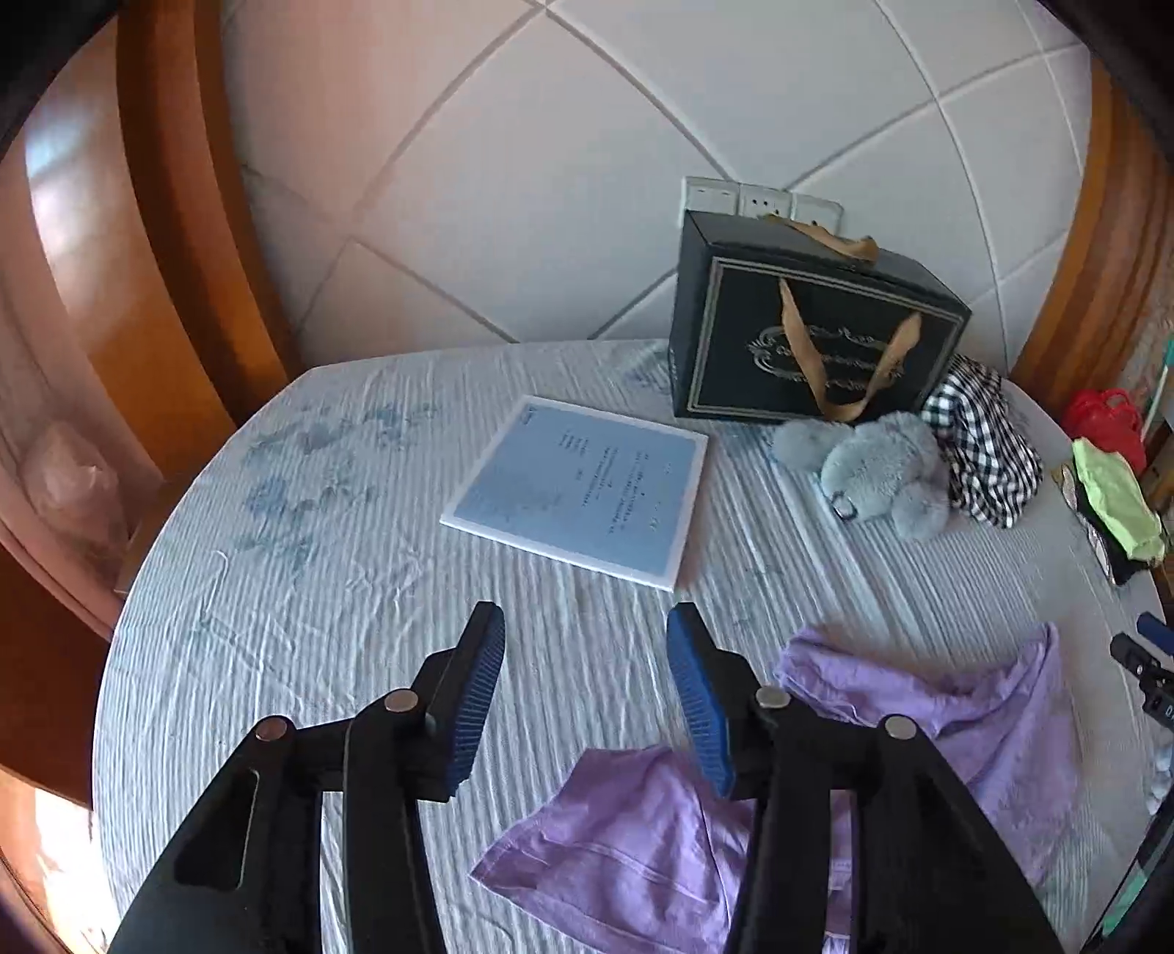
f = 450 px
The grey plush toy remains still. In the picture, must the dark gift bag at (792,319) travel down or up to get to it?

Down

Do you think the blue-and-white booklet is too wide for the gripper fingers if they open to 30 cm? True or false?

False

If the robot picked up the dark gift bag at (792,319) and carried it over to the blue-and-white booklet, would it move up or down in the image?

Down

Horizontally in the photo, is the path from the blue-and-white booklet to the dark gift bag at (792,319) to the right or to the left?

Right

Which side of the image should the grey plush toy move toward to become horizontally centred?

Left

